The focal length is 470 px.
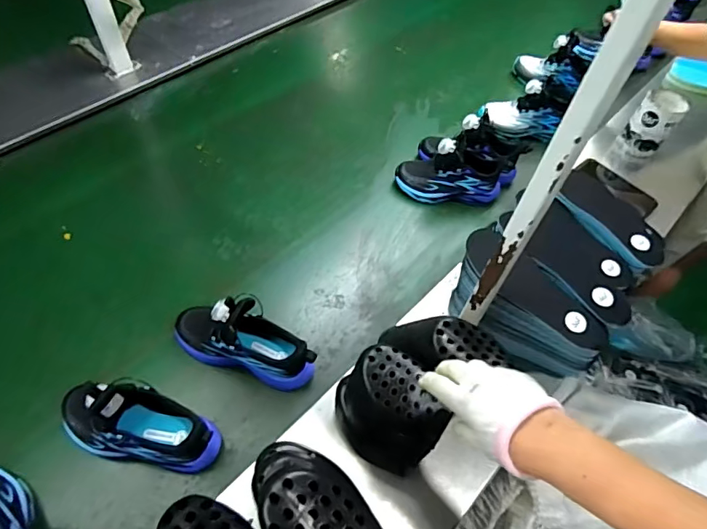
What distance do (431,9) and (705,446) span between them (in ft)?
4.305

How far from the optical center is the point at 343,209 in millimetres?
915

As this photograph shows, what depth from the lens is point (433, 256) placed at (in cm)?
86.4

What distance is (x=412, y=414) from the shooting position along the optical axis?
50.4 centimetres

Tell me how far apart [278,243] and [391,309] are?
240mm

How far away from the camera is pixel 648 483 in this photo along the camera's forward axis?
0.337 m

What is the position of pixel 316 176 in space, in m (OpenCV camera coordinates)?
(-0.076, -0.178, 0.959)

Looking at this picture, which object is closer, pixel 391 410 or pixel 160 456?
pixel 391 410

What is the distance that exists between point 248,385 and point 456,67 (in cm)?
101.6

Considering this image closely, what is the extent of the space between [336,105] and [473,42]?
0.521 m

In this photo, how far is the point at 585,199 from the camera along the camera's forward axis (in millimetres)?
812

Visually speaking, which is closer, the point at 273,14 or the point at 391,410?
the point at 391,410

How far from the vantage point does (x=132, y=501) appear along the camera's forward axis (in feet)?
1.980

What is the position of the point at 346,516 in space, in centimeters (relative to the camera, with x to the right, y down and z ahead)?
(-0.6, 21.4, 40.1)

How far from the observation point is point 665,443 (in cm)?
85.8

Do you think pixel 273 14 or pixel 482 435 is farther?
pixel 273 14

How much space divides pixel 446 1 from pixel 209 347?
1325 mm

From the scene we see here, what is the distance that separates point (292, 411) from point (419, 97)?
81.9 cm

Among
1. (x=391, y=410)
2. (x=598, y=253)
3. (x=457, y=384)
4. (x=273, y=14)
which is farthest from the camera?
(x=273, y=14)

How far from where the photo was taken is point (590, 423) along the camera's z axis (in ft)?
2.724

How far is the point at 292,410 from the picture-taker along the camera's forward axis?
0.691 metres

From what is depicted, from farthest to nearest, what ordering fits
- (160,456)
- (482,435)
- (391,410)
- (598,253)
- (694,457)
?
(694,457) > (598,253) > (160,456) > (391,410) > (482,435)

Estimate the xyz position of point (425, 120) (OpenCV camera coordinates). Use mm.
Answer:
(165, -332, 1088)
